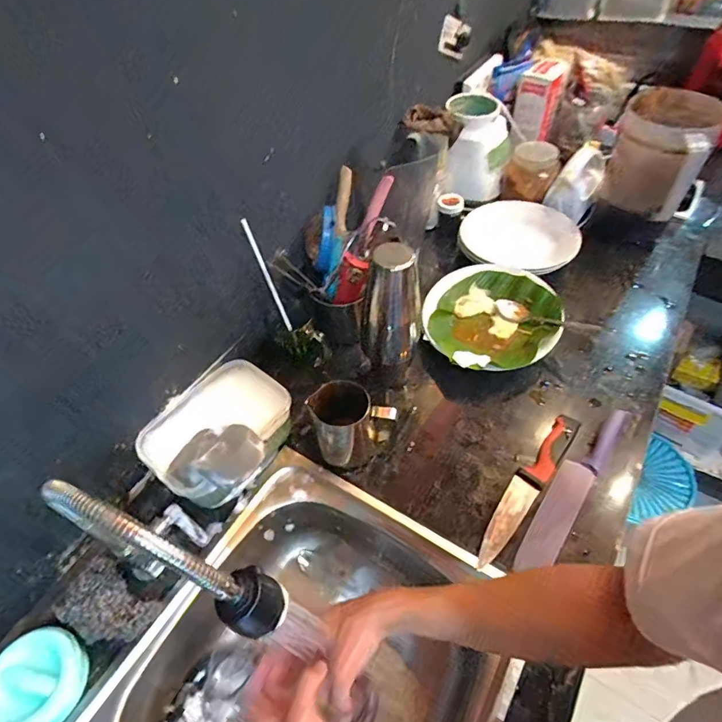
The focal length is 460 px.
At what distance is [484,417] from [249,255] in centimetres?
43.6

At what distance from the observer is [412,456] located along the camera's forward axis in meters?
0.678

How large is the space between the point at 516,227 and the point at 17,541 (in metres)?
0.970

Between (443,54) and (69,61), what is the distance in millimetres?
718

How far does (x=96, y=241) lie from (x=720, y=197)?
136.3cm

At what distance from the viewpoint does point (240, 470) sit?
0.553m

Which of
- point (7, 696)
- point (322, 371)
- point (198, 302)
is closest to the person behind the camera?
point (7, 696)

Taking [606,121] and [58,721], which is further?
[606,121]

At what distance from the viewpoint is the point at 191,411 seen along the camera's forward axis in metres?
0.682

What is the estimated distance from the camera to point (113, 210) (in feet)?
1.960

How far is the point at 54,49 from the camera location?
50.0cm

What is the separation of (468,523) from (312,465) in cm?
23.3

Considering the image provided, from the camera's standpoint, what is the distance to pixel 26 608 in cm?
55.8

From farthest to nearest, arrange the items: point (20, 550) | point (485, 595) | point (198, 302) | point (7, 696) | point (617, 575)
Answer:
point (198, 302)
point (20, 550)
point (7, 696)
point (485, 595)
point (617, 575)

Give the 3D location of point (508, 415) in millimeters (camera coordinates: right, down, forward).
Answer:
(231, 85, 714)

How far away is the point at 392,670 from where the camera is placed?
60.4cm

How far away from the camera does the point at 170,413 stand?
0.665 meters

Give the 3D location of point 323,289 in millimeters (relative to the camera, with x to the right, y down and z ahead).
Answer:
(-64, -123, 779)

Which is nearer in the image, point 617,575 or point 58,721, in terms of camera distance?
point 617,575

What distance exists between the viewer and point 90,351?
0.633 metres

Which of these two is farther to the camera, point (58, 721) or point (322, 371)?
point (322, 371)

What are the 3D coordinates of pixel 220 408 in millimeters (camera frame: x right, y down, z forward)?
(-209, 70, 678)

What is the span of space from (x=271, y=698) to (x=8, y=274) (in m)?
0.566
